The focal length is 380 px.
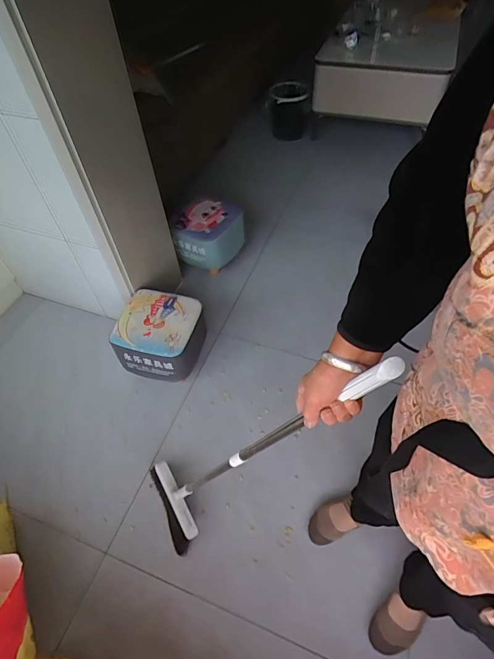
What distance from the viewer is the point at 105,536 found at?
107.2 cm

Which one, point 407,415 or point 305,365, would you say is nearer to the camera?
point 407,415

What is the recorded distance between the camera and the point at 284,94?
2.150 metres

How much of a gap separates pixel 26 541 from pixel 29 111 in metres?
1.120

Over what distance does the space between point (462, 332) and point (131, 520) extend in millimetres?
1129

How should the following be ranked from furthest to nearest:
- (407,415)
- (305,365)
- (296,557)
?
(305,365)
(296,557)
(407,415)

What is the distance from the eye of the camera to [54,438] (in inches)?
51.15

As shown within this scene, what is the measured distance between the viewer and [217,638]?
3.118 ft

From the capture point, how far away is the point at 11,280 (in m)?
1.521

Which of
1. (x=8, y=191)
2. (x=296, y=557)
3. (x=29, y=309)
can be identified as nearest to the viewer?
(x=296, y=557)

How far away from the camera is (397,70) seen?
2015 millimetres

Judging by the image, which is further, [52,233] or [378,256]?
[52,233]

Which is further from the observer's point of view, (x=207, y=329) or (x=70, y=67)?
(x=207, y=329)

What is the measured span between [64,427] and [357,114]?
2077mm

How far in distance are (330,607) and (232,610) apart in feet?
0.803

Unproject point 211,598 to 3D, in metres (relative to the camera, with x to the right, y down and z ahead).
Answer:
(-0.091, 0.690, 0.977)

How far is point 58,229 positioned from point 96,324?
0.426 meters

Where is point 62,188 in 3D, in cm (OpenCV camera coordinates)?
(-49.7, -38.0, 102.7)

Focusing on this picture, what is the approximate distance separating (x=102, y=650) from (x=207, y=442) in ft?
1.897

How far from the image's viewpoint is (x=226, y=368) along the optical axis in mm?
1364

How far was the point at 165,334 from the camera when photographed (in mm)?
1210

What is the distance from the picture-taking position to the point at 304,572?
99.5 cm

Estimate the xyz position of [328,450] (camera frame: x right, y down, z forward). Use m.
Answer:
(0.245, 0.365, 1.147)
